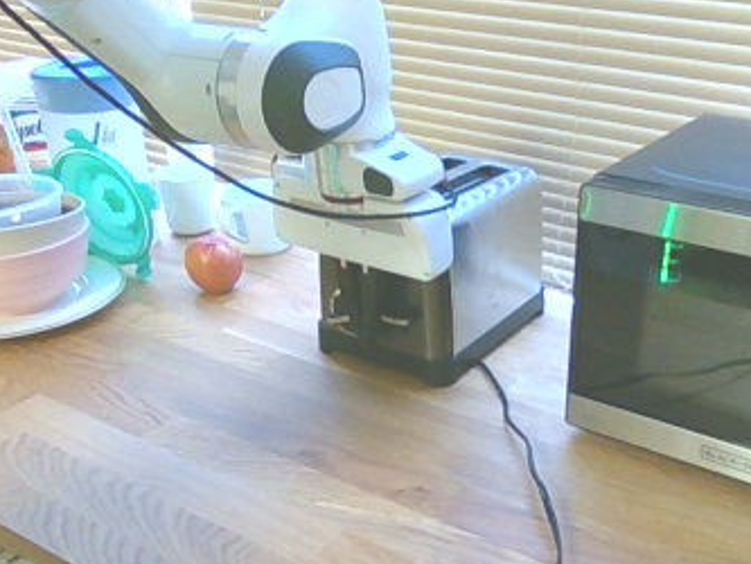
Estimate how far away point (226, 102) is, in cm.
67.5
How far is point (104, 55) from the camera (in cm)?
65.4
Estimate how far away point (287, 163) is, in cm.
86.1
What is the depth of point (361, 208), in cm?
81.5
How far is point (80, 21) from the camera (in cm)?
61.6
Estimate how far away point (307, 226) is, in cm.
86.4
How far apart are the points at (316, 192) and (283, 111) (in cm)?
17.6
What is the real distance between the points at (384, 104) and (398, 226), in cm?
10.5
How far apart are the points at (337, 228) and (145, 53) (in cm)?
22.8
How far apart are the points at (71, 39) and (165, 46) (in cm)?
7.5
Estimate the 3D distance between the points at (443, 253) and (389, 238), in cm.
5.5
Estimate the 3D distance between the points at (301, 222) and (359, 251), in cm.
7.5
